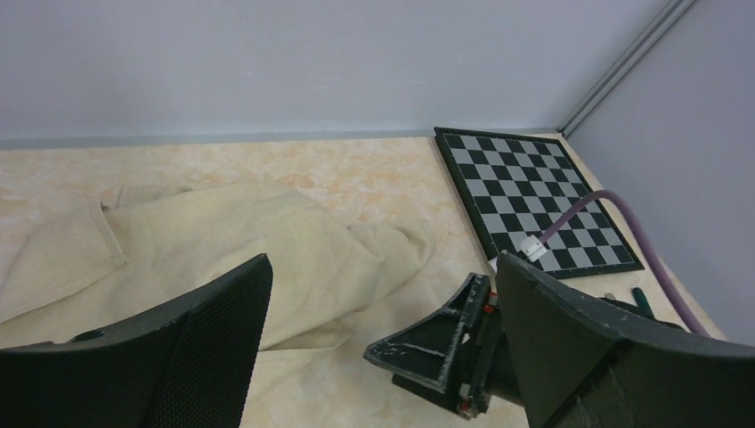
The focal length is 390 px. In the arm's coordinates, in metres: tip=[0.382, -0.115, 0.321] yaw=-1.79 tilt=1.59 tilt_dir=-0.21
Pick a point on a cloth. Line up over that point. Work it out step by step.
Cloth: at (114, 259)
Where the gripper would land: below the image
Offset right in the image ~ -0.208 m
Offset up in the image ~ 0.146 m
Image right, in the arm's axes = (cos(yaw), sin(yaw)) = (cos(-1.79), sin(-1.79)) = (-0.217, -0.976)
Image up, in the arm's axes = (-sin(yaw), cos(yaw)) = (0.976, -0.217)
Move = offset right * image right + offset up * image up = -0.208 * (-0.217, -0.976) + 0.146 * (0.976, -0.217) = (0.188, 0.171) m
Target = tip + move = (0.382, -0.115) + (0.188, 0.171) = (0.570, 0.056) m
Distance to move = sqrt(0.188**2 + 0.171**2) = 0.254 m
Lined up already (within 0.02 m)? 0.254 >= 0.02, so no
